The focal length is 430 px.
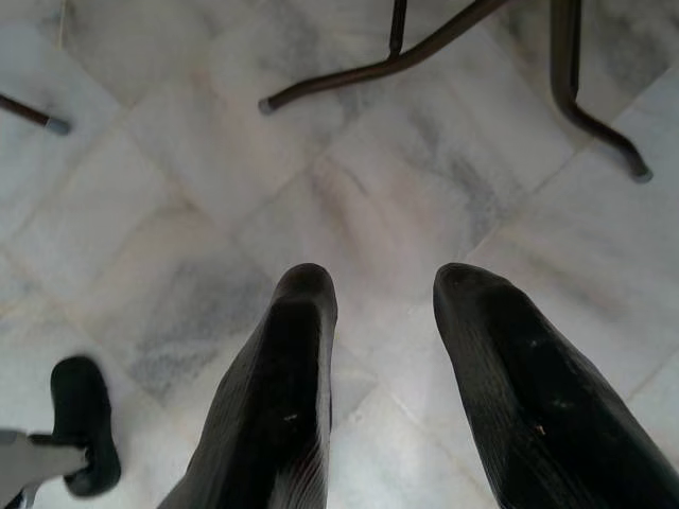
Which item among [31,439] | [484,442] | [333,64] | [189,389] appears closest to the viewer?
[484,442]

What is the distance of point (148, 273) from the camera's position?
661mm

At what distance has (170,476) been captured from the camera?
61.1 centimetres

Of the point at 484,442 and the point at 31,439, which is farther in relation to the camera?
the point at 31,439

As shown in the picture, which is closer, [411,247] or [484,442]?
[484,442]

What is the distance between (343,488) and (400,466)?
8.9cm

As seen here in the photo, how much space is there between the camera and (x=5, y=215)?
671 millimetres

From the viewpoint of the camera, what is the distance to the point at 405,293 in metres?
0.665

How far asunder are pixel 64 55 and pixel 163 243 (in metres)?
0.386

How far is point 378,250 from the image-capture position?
67.5 centimetres

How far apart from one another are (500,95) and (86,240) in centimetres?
72.3

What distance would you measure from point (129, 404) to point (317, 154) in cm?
47.7

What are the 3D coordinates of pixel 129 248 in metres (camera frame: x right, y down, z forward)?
(-0.329, -0.002, 0.667)

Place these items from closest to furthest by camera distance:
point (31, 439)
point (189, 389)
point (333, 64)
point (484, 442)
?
point (484, 442)
point (31, 439)
point (189, 389)
point (333, 64)

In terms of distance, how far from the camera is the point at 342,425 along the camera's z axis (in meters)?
0.630

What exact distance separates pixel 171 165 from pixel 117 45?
0.256 metres

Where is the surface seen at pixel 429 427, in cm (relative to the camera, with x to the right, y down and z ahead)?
(13.2, 26.4, 63.2)

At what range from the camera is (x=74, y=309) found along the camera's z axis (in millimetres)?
649

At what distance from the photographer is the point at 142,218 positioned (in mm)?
675

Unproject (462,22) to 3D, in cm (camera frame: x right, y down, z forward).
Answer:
(13.3, -24.8, 46.4)

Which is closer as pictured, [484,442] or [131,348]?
[484,442]

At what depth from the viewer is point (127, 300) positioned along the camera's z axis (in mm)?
653

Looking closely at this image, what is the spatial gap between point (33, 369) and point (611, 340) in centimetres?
88.2
